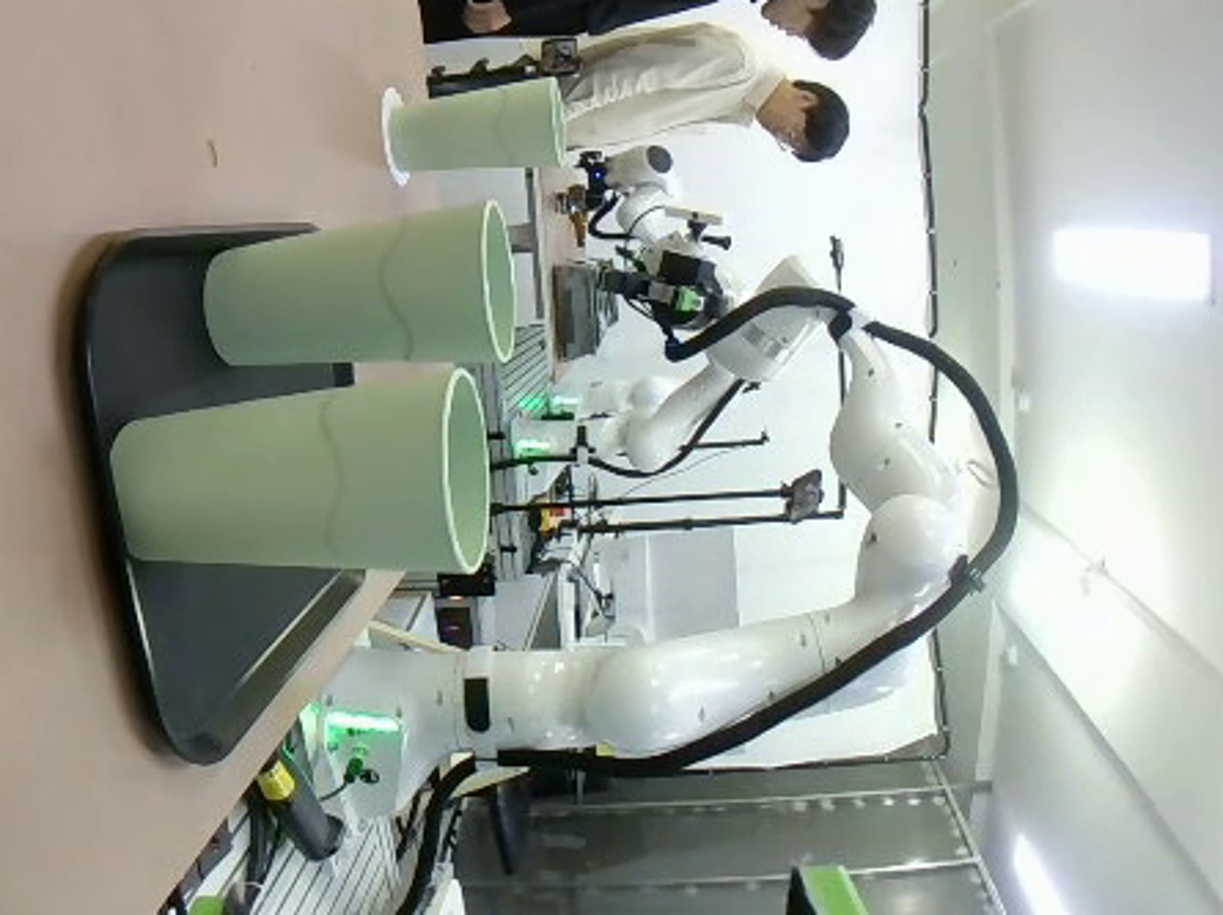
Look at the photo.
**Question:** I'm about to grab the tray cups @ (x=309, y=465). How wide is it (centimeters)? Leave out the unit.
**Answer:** 7

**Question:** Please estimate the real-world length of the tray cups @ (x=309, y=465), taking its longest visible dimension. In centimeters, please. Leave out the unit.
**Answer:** 17

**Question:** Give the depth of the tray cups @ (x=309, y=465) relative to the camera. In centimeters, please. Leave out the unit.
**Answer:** 38

